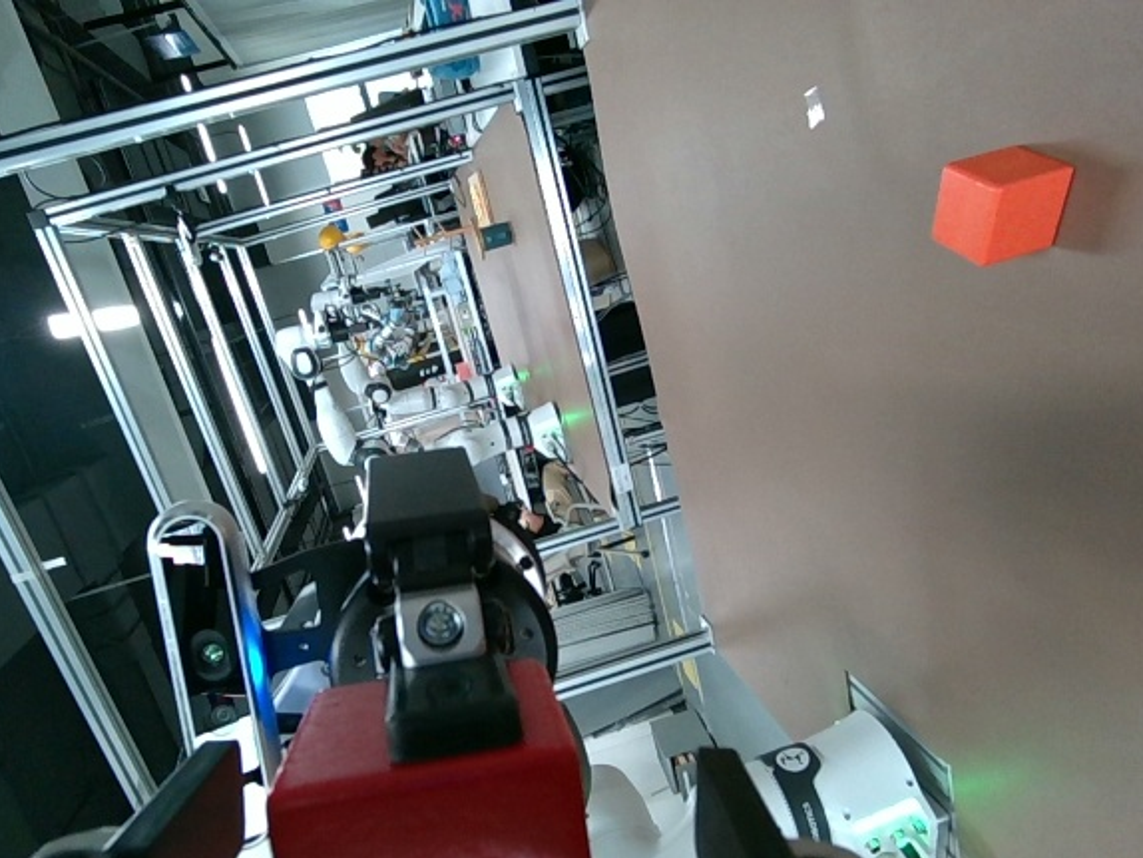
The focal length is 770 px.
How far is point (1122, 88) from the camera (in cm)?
40.4
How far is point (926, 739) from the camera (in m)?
0.82
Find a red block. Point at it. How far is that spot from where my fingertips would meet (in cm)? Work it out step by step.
Where the fingertips would meet: at (476, 761), depth ≈ 16.4 cm
Red block: at (1002, 200), depth ≈ 44.6 cm
Forward = object depth - fingertip depth = 44.6 - 16.4 = 28.2 cm
Right of the fingertips ≈ 28.9 cm
Down from the fingertips ≈ -22.4 cm
Straight-line distance = sqrt(forward^2 + right^2 + down^2) = sqrt(28.2^2 + 28.9^2 + (-22.4)^2) = 46.2 cm
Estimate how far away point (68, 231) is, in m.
2.00
